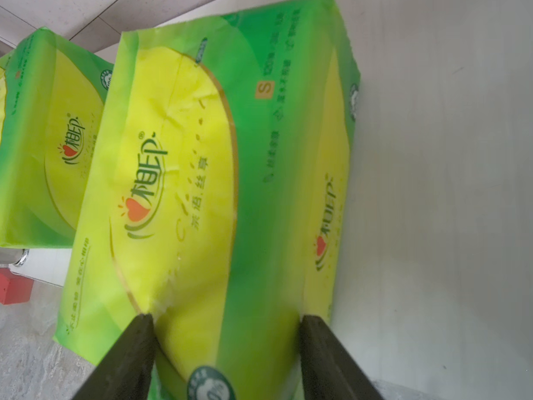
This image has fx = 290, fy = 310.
How far should the end effector advance along its axis to be level with the straight green pack near x=46, y=84 (m)? Leave out the unit.

0.132

How much do the fingers need to go left or right to get in line with the straight green pack near x=46, y=84 (m)? Leave out the unit. Use signs: + is right.

-0.121

if the hand moves 0.5 m straight ahead, does it still fall short of the small red block

no

does the tool need to go right to center on the small red block

no

